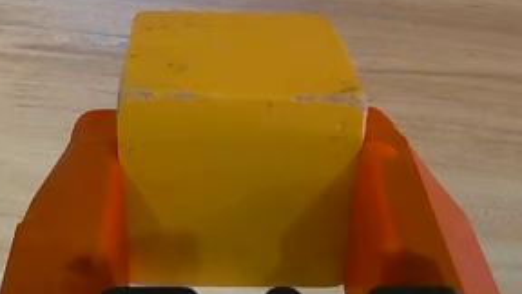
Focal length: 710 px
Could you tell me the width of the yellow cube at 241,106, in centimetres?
Approximately 4.2 centimetres
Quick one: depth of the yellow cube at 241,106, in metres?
Approximately 0.120 metres
